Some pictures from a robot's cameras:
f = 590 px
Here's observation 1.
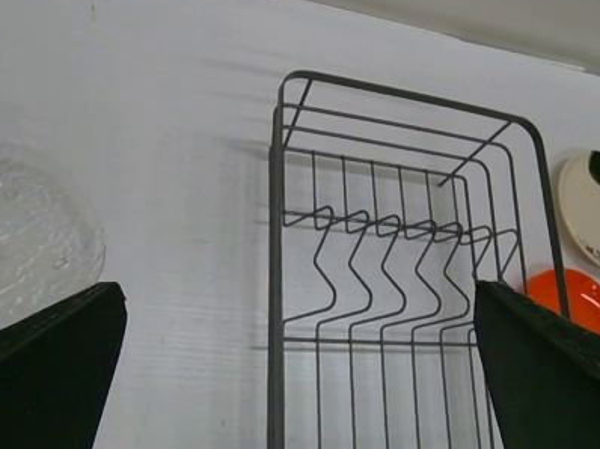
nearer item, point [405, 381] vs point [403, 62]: Point [405, 381]
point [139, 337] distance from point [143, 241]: 77 millimeters
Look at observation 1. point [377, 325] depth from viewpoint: 531 millimeters
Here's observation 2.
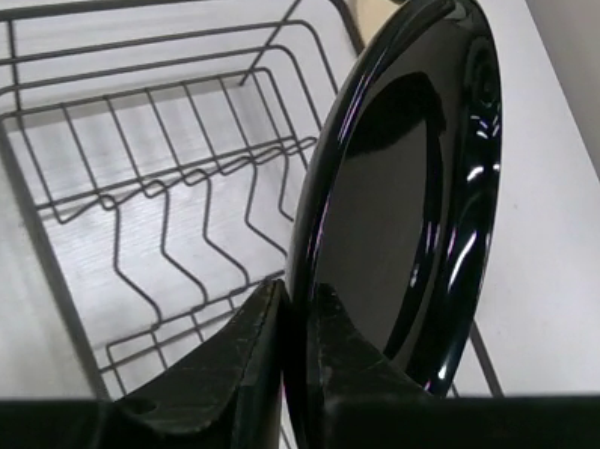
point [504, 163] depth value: 649 millimeters
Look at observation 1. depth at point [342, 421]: 492 millimeters
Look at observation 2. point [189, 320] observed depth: 426 millimeters
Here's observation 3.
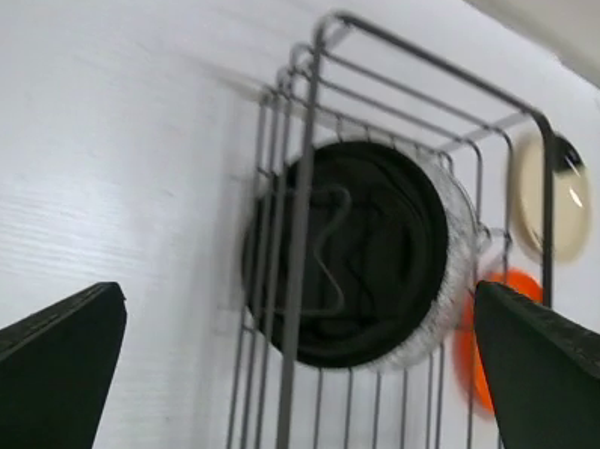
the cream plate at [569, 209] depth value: 698 millimeters
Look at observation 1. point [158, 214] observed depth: 493 millimeters
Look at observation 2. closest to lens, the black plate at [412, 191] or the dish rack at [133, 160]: The black plate
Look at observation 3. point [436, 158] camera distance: 563 millimeters
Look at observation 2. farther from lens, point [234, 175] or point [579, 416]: Point [234, 175]
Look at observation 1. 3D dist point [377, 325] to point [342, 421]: 90 millimeters
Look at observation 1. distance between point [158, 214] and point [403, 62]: 324 millimeters
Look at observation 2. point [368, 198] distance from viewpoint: 177 millimeters
